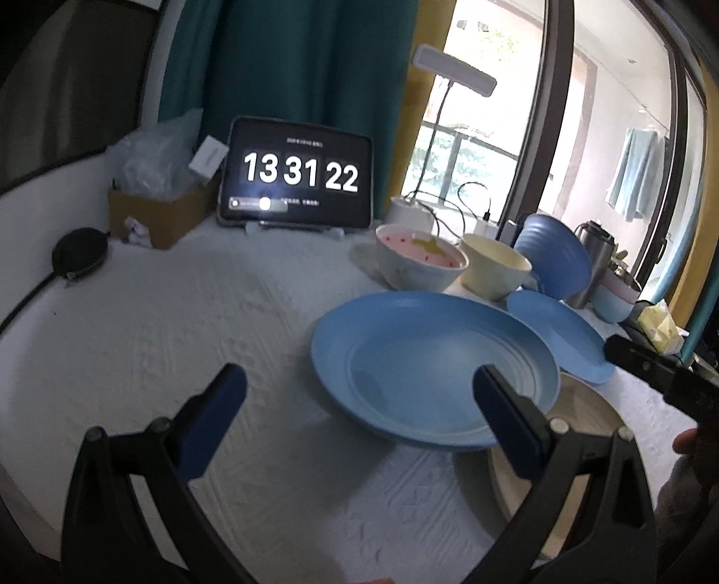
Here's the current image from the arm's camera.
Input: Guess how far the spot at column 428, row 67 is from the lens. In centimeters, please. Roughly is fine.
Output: ~31cm
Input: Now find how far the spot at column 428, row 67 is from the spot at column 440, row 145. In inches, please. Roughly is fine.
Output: ~70in
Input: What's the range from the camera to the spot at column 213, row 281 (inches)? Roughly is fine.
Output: ~10in
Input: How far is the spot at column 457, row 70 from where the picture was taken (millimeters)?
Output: ~312mm
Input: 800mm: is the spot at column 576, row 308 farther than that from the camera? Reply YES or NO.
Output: NO
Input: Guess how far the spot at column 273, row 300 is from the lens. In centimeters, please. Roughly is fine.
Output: ~26cm
